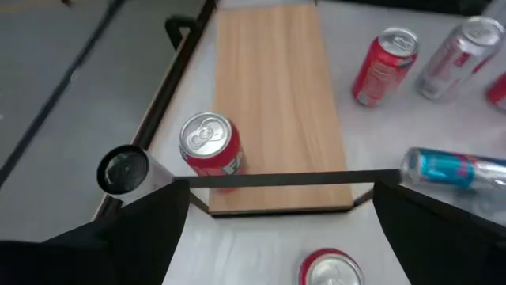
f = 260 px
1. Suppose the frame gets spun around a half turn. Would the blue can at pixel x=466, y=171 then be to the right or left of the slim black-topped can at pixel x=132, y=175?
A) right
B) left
B
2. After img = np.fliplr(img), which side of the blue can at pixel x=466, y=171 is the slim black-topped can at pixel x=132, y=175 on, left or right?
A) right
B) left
A
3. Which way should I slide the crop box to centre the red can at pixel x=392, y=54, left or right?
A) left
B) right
B
